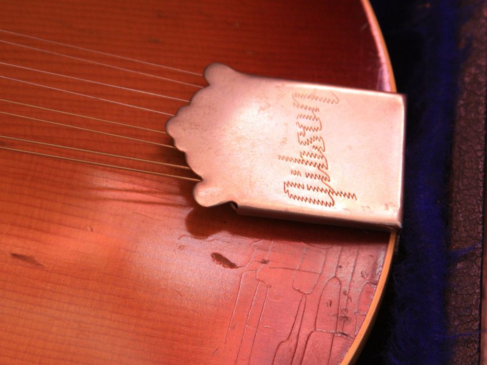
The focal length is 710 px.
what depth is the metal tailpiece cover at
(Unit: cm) Depth: 26.6 cm.
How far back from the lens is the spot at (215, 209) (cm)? Close to 27.1 cm.
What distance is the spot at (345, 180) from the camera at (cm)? Depth: 26.3 cm.
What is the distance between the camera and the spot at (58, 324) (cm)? Roughly 25.8 cm from the viewpoint.
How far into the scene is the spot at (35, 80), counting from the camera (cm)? Estimated at 28.9 cm.
